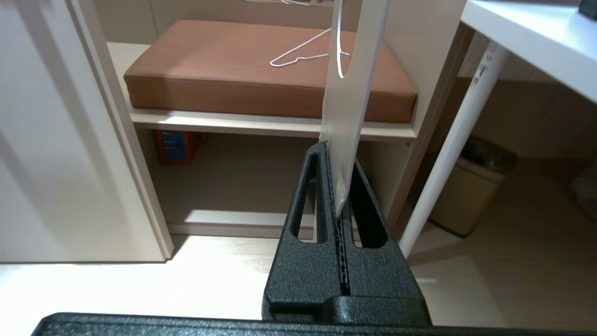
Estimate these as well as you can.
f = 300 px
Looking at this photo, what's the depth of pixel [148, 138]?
99.2 cm
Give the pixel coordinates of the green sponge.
green sponge not found
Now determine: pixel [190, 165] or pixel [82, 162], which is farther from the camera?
pixel [190, 165]
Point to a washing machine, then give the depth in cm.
no washing machine in view
